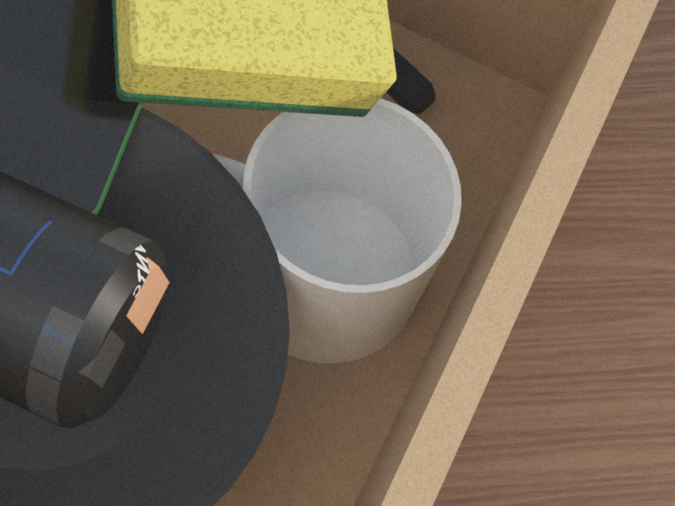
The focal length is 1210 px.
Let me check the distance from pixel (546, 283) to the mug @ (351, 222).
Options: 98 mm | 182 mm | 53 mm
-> 98 mm
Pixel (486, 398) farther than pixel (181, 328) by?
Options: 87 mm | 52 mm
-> 87 mm
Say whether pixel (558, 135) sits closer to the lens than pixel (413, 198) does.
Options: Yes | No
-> Yes
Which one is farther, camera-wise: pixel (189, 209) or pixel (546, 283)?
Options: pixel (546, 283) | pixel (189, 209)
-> pixel (546, 283)
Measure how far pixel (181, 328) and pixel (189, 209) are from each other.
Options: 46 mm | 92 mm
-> 46 mm
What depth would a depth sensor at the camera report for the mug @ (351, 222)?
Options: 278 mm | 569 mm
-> 569 mm
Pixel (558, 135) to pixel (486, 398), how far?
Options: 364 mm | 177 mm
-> 177 mm
